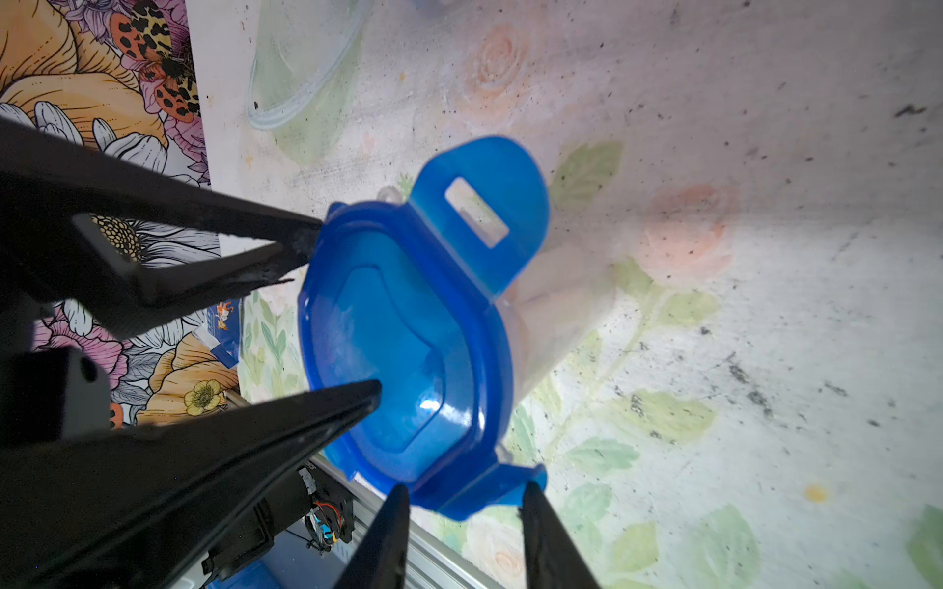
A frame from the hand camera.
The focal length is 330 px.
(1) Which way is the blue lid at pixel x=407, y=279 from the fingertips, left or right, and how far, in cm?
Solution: 1.7 cm left
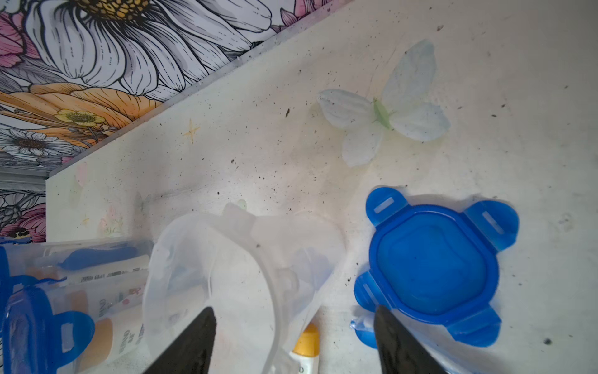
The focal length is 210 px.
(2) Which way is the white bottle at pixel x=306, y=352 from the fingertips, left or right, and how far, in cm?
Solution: 1.1 cm right
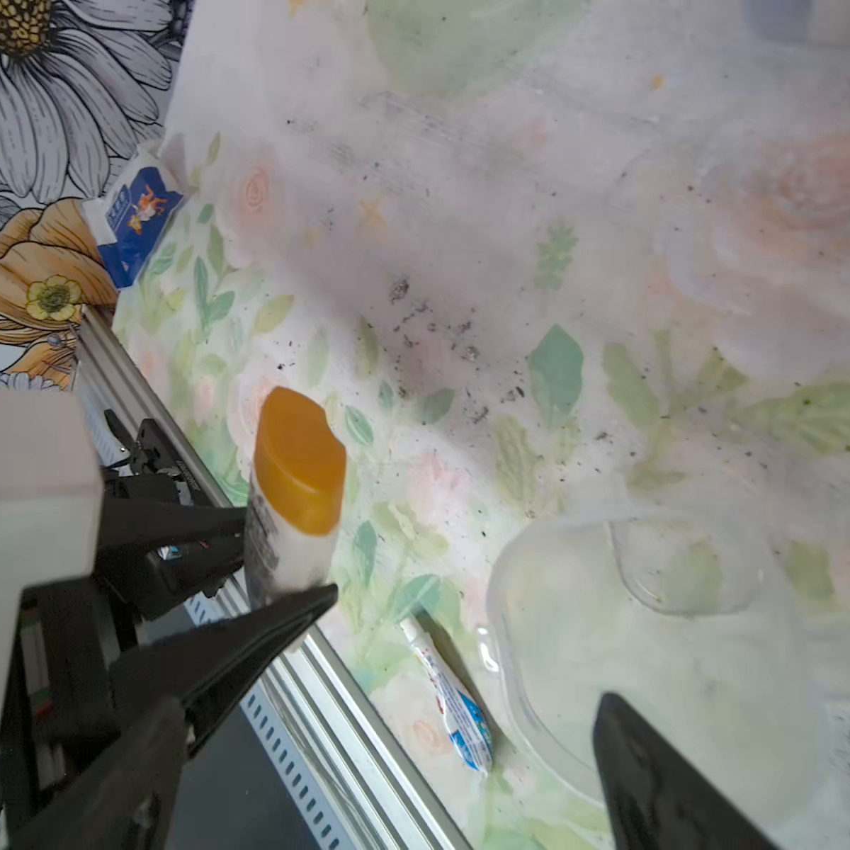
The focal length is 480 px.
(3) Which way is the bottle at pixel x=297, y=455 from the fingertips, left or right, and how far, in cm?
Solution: 2.9 cm left
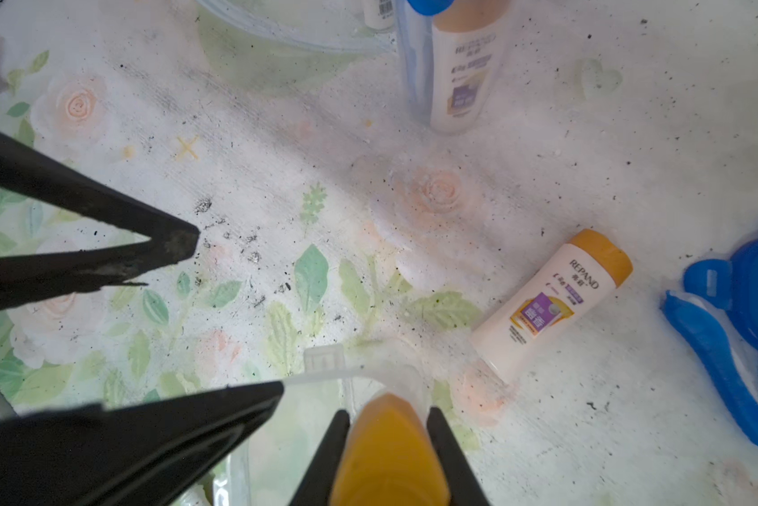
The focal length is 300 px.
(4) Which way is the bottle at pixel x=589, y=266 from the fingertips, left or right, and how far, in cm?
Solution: 14.1 cm right
